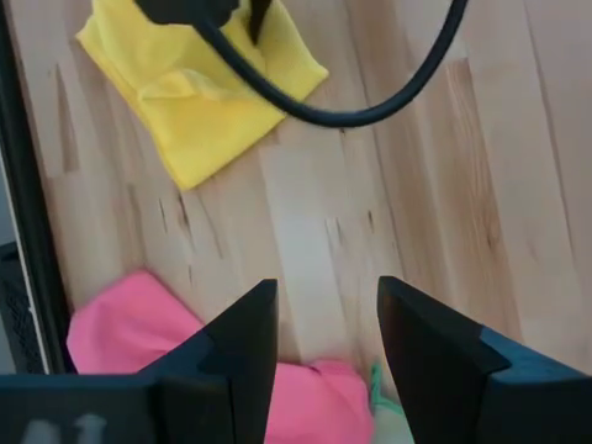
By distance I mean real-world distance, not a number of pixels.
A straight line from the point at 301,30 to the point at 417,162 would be 0.14 metres long.
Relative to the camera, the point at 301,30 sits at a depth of 0.33 metres.
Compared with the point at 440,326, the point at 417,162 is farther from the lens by 0.24 metres.
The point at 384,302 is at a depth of 0.10 metres.
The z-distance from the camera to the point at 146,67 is 0.34 metres.
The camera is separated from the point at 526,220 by 0.30 metres.
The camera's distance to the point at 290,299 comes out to 0.34 metres.
